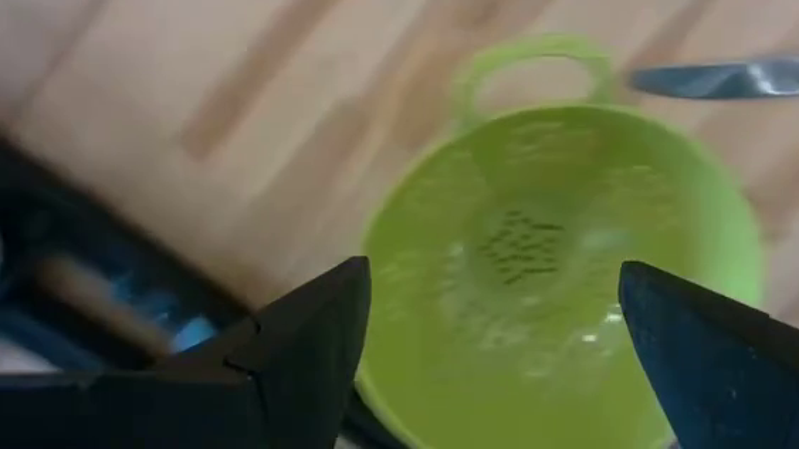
### For alignment with the green colander at x=566, y=191, would you move the gripper left or right?
A) left
B) right
B

### How far away along the pointing direction is the green colander at x=566, y=191 from the gripper fingertips?
A) 0.047m
B) 0.098m
C) 0.032m
D) 0.068m
B

